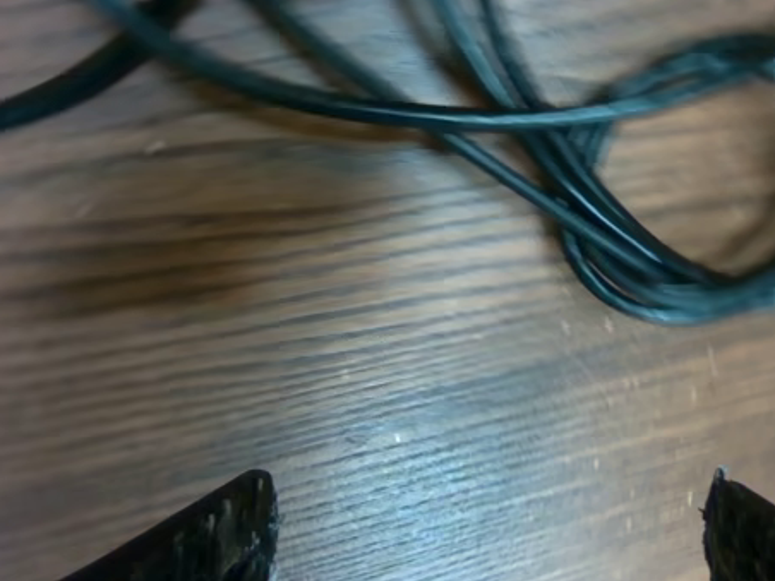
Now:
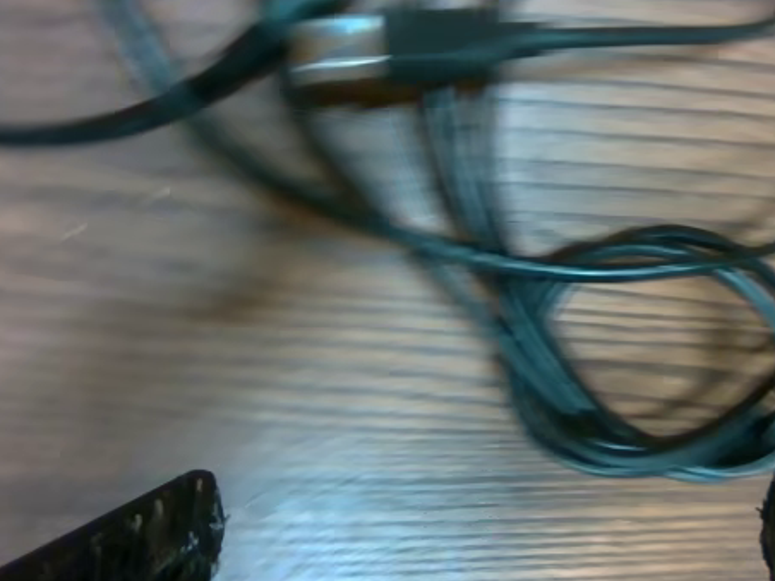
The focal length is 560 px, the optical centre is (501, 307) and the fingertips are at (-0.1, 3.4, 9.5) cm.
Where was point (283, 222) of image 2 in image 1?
[292, 144]
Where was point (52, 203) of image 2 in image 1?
[52, 183]
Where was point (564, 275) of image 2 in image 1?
[601, 117]
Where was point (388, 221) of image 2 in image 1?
[394, 106]
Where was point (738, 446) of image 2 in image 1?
out of view
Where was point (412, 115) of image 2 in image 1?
out of view
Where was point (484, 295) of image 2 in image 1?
[522, 163]
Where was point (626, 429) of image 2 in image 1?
[701, 272]
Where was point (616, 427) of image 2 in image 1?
[690, 273]
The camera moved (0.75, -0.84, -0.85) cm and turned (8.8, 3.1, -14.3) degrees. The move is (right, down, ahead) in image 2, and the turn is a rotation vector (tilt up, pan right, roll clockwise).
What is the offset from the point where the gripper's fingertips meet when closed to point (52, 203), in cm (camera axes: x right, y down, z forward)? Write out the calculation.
In image 1: (52, 183)
Lens distortion: small
Without the rotation = (52, 183) rotated by (-8.8, -3.1, 14.3) degrees = (53, 156)
Parallax in y = 156 − 203 = -47 px
Pixels from centre = 156 − 307 = -151 px
Depth = (focal length × move down − pixels from centre × move ahead) / parallax = (560 × (-0.84) − (-151) × (-0.85)) / (-47) = (-470.4 − 128.35) / (-47) = -598.75 / (-47) = 12.7 cm
Right of the camera = (x − centre x) × depth / focal length = (52 − 501) × 12.7 / 560 = -10.2 cm
Down from the camera = (y − centre y) × depth / focal length = (203 − 307) × 12.7 / 560 = -2.4 cm
From the fingertips = (right, down, depth) − fingertips = (-10.2, -2.4, 12.7) − (-0.1, 3.4, 9.5) = (-10.1, -5.8, 3.2) cm
Is that point where the fingertips would close? no
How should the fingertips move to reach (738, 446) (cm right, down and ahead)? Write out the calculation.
In image 1: out of view, so can't triangulate
Depth ≈ 15.1 cm
Right of the camera = (x − centre x) × depth / focal length = (738 − 501) × 15.1 / 560 = 6.4 cm
Down from the camera = (y − centre y) × depth / focal length = (446 − 307) × 15.1 / 560 = 3.7 cm
From the fingertips = (right, down, depth) − fingertips = (6.4, 3.7, 15.1) − (-0.1, 3.4, 9.5) = (6.5, 0.3, 5.6) cm
Is that point where the fingertips would close? no
